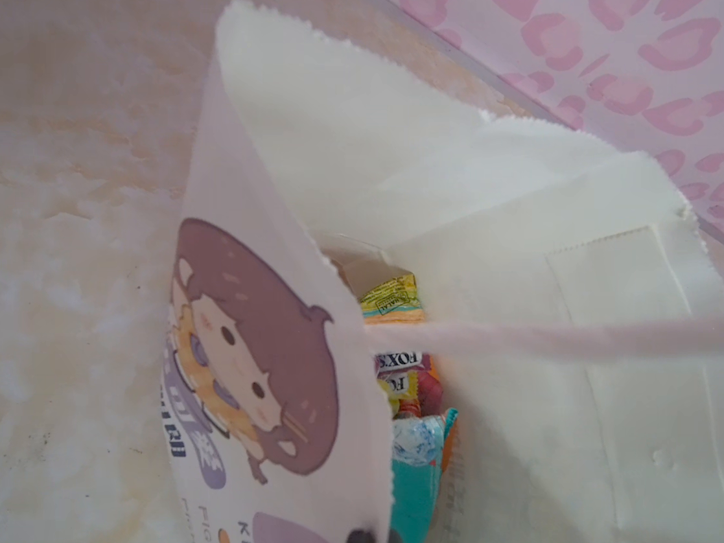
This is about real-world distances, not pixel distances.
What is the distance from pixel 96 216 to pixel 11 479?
0.542 feet

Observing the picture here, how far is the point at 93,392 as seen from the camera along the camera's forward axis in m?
0.288

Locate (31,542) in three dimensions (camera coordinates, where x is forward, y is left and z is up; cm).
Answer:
(25.9, 20.2, -15.5)

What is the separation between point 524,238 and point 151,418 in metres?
0.266

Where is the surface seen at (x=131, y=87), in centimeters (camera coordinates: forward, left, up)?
(34.0, 17.2, 12.7)

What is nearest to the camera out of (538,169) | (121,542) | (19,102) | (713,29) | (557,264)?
(538,169)

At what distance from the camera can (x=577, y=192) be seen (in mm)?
157

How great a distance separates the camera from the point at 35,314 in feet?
0.936

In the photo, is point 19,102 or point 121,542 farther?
point 19,102

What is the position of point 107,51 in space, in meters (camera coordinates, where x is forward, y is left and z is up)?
(0.338, 0.188, 0.151)

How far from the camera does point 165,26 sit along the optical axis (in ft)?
1.181

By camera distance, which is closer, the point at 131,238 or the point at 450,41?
the point at 131,238

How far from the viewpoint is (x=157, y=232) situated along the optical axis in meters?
0.325

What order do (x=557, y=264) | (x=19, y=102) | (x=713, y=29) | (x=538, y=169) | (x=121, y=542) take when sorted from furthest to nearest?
(x=713, y=29) → (x=19, y=102) → (x=121, y=542) → (x=557, y=264) → (x=538, y=169)

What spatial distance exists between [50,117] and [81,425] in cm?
19.8

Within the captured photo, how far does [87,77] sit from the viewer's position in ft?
1.079

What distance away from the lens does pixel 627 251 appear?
0.527 feet

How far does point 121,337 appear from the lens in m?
0.302

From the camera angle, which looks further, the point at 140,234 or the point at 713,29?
the point at 713,29

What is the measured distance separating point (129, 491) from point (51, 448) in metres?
0.054

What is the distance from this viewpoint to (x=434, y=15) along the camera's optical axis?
48.2 cm

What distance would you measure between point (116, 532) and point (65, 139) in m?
0.252
